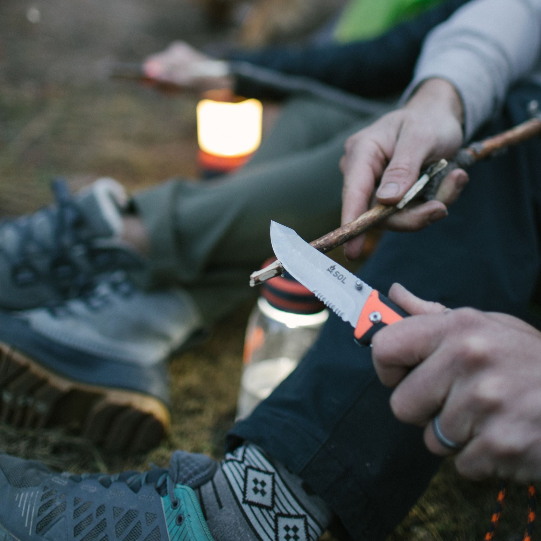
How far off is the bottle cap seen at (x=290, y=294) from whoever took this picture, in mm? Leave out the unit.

687

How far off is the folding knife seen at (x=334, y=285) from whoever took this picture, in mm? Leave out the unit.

459

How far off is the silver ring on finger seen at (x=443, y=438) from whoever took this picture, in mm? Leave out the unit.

429

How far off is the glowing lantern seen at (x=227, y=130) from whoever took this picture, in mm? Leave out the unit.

1025

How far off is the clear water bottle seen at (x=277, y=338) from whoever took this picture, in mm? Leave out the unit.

797

